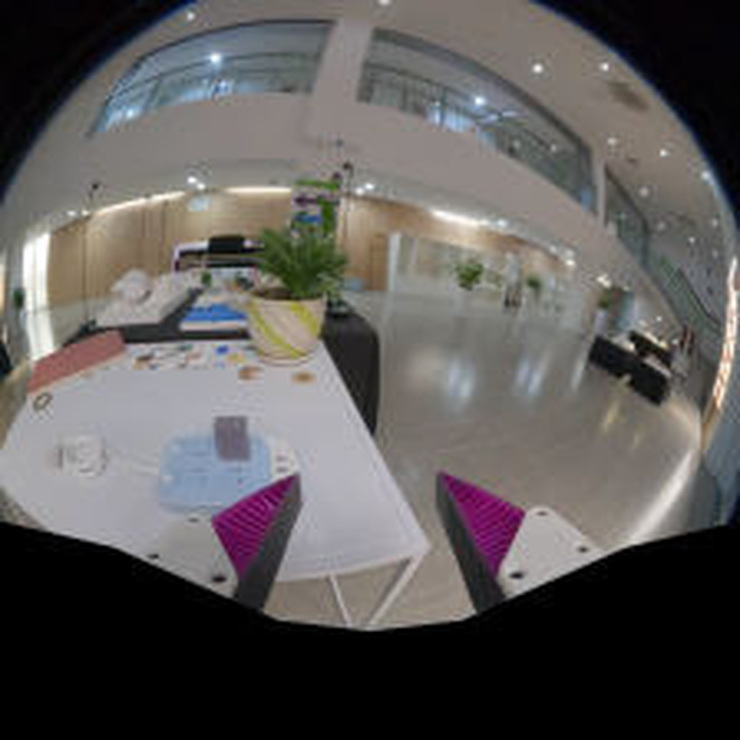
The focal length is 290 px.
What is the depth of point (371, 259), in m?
5.547
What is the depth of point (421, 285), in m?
5.890
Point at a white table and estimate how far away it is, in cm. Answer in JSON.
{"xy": [133, 447], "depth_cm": 29.5}
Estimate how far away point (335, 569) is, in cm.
22.4
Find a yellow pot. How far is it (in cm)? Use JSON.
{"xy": [292, 305], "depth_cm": 52.9}
